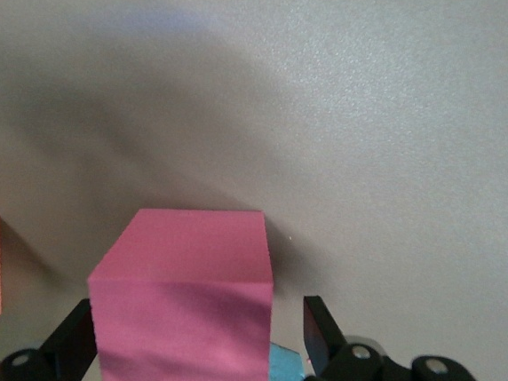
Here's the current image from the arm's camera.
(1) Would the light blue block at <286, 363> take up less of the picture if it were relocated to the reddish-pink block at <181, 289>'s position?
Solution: no
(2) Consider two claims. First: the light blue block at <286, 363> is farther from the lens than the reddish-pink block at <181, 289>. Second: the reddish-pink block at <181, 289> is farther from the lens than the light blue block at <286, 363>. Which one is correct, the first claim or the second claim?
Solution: the first claim
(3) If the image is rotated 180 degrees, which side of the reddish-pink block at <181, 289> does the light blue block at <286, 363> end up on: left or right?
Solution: left
